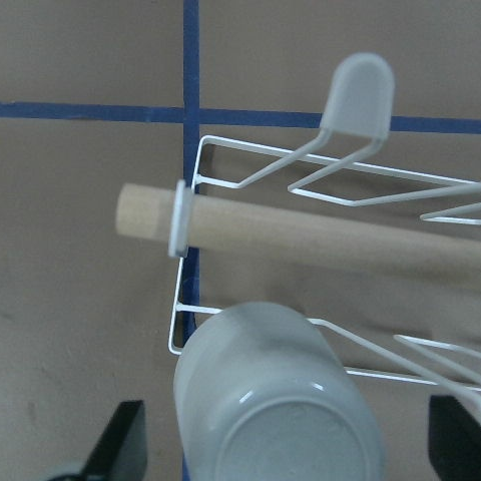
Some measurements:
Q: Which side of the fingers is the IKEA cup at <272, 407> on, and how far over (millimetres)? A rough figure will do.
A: 5 mm left, approximately.
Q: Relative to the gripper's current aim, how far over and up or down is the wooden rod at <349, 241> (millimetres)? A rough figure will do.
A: 14 mm right and 62 mm up in the end effector's frame.
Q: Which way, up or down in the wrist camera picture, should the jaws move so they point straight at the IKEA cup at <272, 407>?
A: It's up.
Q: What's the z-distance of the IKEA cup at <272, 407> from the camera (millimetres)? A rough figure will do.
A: 131 mm or so.
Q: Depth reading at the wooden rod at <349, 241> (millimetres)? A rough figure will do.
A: Looks like 120 mm.
